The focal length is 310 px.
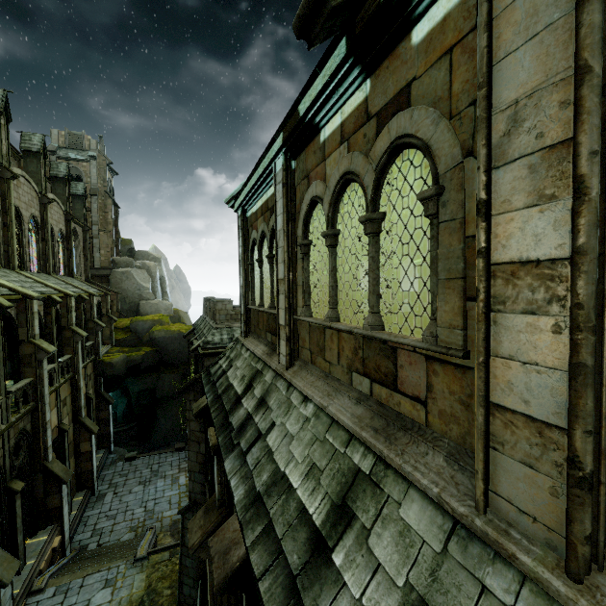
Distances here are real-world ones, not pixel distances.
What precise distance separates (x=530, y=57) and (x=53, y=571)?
21722 millimetres

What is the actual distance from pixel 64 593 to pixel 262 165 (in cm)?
1827

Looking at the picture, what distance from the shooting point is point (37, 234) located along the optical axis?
80.4ft

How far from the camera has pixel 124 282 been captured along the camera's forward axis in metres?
39.3

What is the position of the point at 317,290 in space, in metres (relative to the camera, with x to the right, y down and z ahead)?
(0.25, -0.20, 5.16)

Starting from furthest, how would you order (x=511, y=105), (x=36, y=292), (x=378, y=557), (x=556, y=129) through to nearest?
(x=36, y=292) > (x=378, y=557) > (x=511, y=105) > (x=556, y=129)

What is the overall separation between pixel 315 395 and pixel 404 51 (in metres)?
3.92

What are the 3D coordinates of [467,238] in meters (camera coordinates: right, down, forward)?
(1.19, -0.47, 2.22)

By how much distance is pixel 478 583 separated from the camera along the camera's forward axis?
1805mm

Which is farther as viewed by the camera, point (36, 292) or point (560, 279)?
point (36, 292)

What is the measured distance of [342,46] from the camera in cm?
324

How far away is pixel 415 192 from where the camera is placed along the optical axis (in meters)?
11.1

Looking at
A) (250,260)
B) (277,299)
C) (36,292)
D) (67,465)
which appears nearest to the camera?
(277,299)

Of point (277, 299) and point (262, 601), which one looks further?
point (277, 299)

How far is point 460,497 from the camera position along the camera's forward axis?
2143mm

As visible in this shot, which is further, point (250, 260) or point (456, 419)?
point (250, 260)

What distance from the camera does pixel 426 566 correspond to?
2057 mm

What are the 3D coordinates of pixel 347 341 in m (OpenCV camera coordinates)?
(0.56, 0.49, 3.86)

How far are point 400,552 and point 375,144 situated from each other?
356 centimetres

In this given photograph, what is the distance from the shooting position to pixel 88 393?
24295mm

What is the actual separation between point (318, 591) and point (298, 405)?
7.13ft

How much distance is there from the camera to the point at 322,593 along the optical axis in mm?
2465

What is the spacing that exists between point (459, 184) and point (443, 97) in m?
0.72
